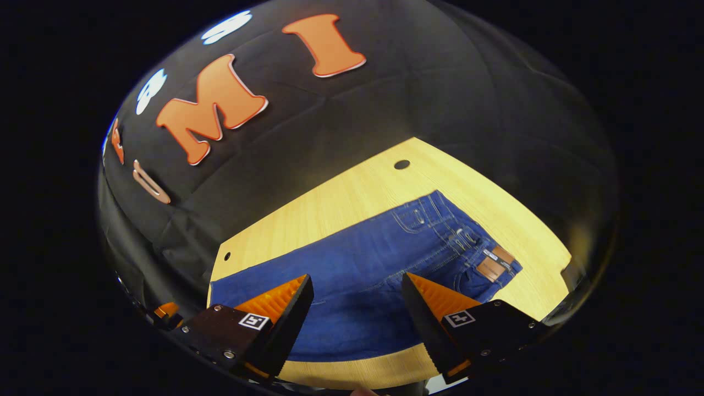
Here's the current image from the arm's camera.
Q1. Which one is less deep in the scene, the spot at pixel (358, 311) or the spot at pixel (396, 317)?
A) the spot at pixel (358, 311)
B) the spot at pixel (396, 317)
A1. B) the spot at pixel (396, 317)

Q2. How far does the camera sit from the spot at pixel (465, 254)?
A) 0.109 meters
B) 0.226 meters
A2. B) 0.226 meters

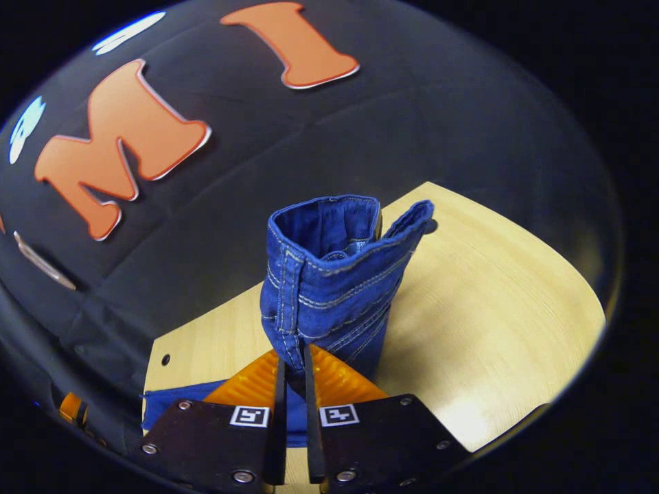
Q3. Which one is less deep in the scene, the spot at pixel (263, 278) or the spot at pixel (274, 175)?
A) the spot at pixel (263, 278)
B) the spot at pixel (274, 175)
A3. B) the spot at pixel (274, 175)

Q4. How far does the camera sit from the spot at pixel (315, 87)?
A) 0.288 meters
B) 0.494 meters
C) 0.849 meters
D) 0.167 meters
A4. A) 0.288 meters

